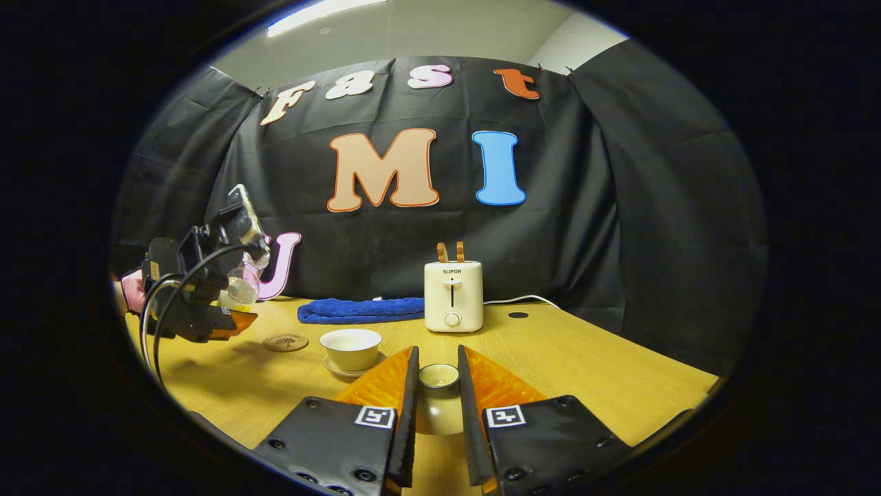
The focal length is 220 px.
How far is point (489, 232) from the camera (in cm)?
69.5
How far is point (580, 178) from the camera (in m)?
0.619
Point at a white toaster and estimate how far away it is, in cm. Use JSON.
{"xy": [454, 277], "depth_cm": 44.8}
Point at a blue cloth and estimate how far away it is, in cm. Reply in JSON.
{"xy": [332, 311], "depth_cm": 51.4}
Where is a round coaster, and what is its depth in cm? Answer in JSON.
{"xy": [285, 342], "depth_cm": 32.5}
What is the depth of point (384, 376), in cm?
10.0
